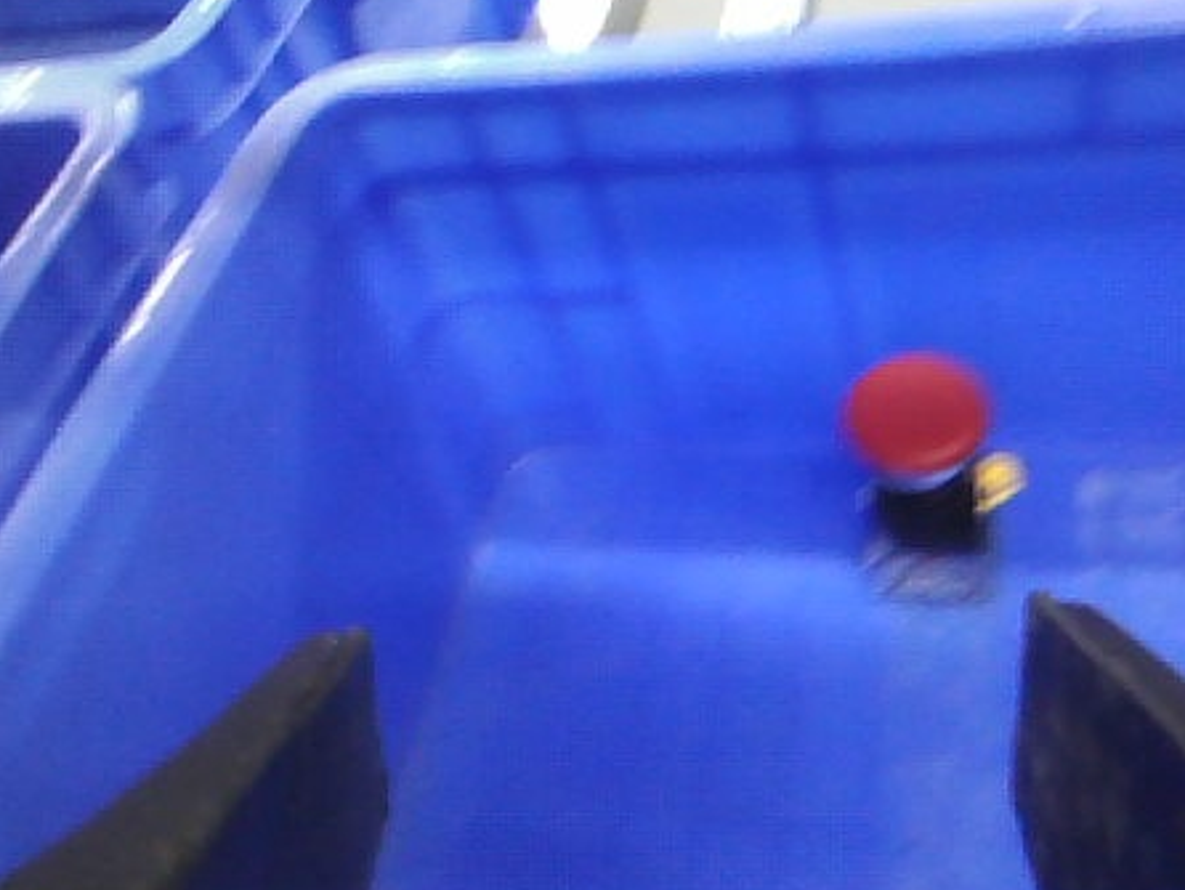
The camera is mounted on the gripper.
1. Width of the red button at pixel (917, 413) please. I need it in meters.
The physical width of the red button at pixel (917, 413) comes out to 0.036m.
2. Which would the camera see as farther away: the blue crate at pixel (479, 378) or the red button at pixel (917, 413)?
Of the blue crate at pixel (479, 378) and the red button at pixel (917, 413), the one sitting further away is the blue crate.
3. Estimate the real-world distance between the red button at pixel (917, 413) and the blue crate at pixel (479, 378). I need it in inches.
Between the red button at pixel (917, 413) and the blue crate at pixel (479, 378), the distance is 5.9in.
